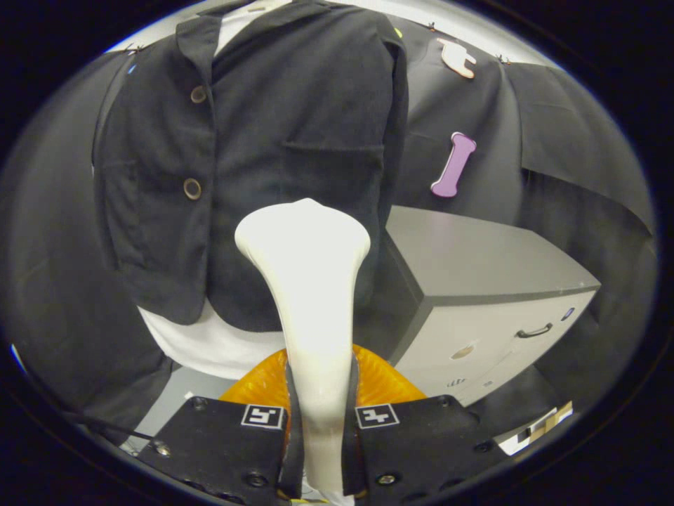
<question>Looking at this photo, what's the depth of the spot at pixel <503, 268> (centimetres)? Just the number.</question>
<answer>25.0</answer>
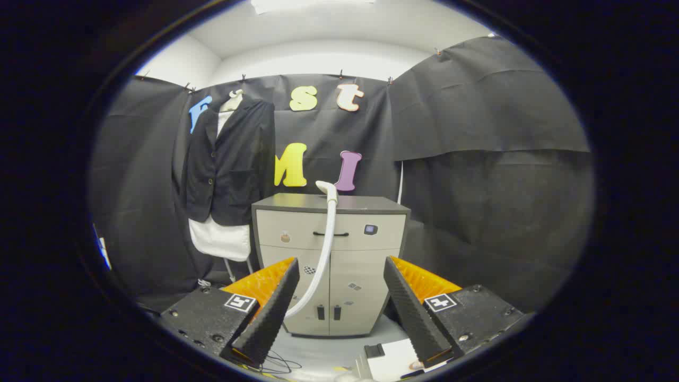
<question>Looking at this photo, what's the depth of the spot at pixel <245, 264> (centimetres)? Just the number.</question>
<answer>64.8</answer>
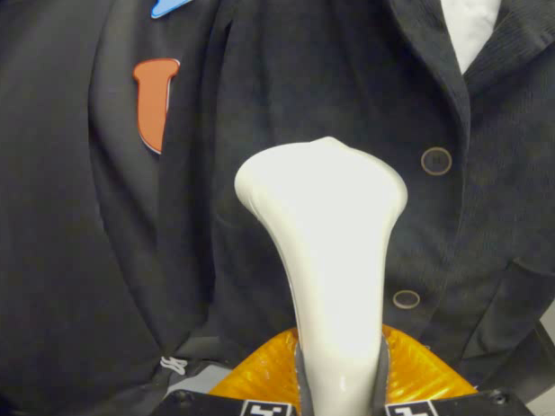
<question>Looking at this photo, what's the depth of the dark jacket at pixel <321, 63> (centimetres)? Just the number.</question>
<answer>17.0</answer>
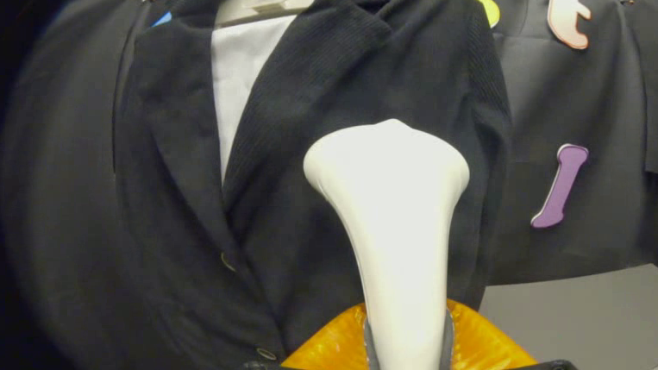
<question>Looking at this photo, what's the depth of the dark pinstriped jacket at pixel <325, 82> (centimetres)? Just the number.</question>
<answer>18.0</answer>
